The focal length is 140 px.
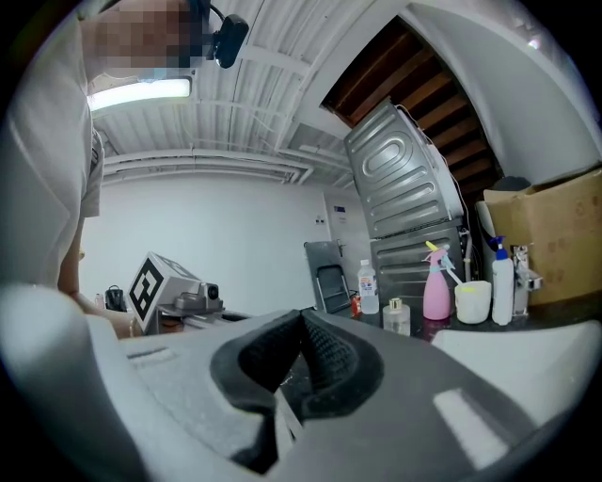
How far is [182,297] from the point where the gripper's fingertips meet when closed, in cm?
12.3

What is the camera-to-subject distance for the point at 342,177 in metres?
2.673

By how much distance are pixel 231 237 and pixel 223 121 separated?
1572 mm

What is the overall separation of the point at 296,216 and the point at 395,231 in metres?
1.824

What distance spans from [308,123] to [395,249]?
1702mm

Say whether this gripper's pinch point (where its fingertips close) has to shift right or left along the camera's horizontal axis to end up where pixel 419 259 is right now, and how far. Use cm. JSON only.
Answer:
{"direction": "right", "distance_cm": 60.9}

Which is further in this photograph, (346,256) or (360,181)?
(346,256)

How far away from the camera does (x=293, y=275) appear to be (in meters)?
2.113

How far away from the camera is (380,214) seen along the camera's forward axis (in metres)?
0.795

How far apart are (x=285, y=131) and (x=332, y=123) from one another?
1.946 feet

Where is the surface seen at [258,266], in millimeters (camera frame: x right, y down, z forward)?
(-613, 361, 1917)

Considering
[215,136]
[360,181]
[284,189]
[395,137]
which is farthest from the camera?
[284,189]

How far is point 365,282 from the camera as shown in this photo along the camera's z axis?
486mm

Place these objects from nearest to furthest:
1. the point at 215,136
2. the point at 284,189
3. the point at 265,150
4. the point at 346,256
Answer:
the point at 215,136, the point at 265,150, the point at 284,189, the point at 346,256

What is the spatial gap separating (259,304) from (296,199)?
182.0cm

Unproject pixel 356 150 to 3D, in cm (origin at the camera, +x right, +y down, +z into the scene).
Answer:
(39.8, -66.1, 89.1)

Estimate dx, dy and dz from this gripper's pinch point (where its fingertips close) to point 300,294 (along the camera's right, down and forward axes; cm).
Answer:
(-1.7, 76.0, 198.5)

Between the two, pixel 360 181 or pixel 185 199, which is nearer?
pixel 360 181

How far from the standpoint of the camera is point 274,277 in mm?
1983

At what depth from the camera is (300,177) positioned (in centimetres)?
241.8

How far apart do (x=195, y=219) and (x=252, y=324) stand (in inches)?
84.81

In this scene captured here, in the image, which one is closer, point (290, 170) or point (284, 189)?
point (290, 170)

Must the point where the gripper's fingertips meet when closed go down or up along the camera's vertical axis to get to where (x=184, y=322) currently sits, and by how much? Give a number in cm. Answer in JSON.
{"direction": "down", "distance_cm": 2.7}

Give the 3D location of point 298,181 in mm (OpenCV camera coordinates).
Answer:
(-63, -1103, 2495)

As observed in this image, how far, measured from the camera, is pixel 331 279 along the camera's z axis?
6.976 feet

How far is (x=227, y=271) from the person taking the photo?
5.653 feet

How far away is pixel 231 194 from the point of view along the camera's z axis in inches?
77.30
